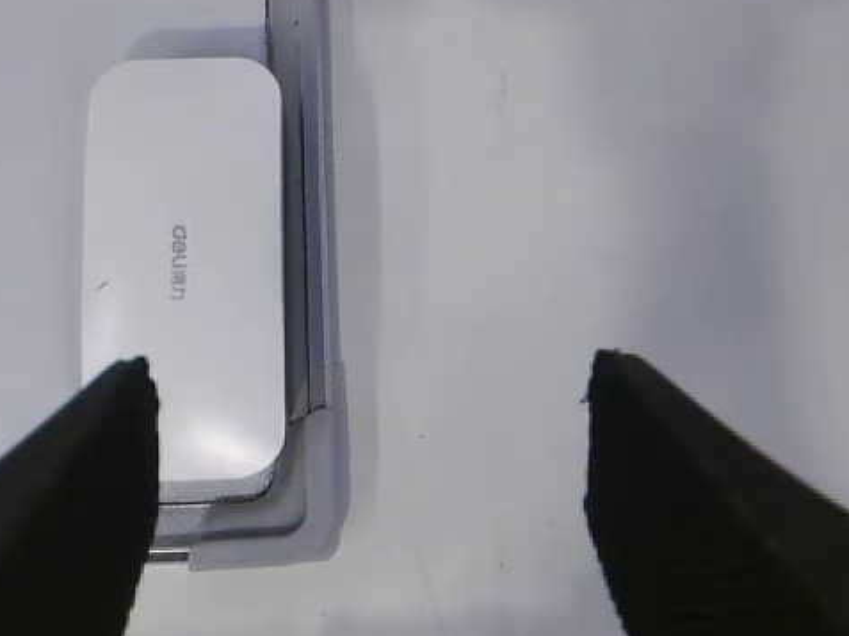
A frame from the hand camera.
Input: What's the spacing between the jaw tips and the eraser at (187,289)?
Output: The gap is 15.5 centimeters.
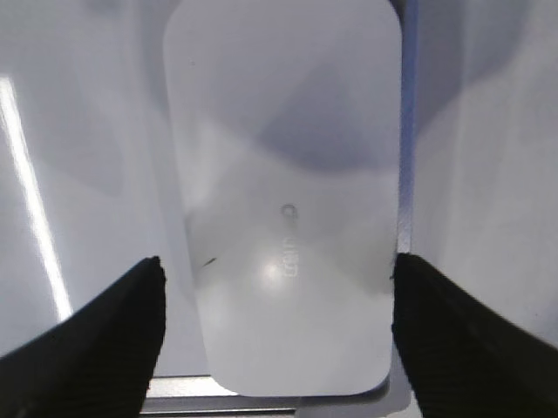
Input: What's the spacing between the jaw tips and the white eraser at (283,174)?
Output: The gap is 3.1 centimeters.
